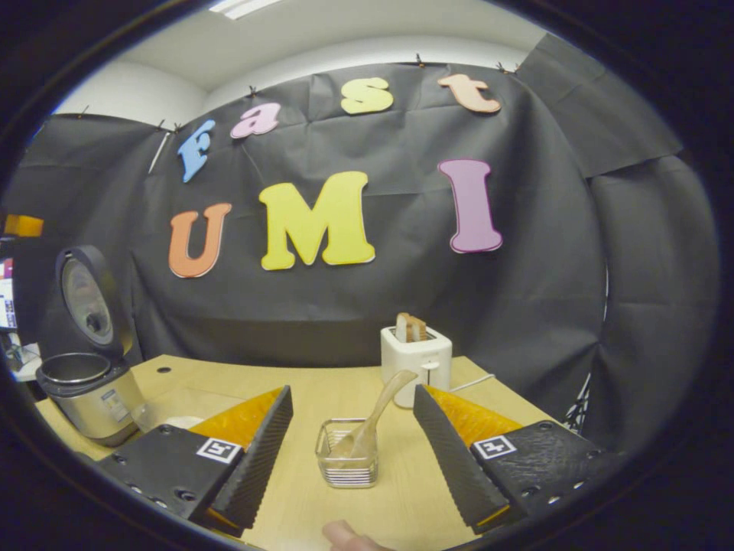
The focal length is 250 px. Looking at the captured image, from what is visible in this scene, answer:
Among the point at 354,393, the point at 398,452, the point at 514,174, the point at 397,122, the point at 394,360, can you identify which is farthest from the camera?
the point at 397,122

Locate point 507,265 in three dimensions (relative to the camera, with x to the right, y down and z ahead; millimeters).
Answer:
(393, -39, 628)

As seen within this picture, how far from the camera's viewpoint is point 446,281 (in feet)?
2.159

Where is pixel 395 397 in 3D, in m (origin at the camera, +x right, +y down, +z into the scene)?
(0.062, 0.273, 0.447)

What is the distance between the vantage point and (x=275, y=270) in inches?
28.81

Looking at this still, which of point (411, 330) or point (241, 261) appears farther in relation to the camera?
point (241, 261)

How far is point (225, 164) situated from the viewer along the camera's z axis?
81.3cm

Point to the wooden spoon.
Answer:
(385, 395)

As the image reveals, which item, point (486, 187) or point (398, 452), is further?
point (486, 187)

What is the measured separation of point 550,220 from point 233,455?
85.1cm

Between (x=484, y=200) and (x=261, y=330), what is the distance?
0.790 m

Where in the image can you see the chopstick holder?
(347,452)

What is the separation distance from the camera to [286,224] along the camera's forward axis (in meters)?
0.735

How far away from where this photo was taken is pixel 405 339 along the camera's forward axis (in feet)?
1.739

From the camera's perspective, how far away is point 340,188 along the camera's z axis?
0.714m

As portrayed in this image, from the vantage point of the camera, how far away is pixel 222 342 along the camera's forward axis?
28.80 inches

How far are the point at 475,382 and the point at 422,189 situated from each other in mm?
595

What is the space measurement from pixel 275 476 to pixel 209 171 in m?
1.154

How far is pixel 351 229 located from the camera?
0.700m
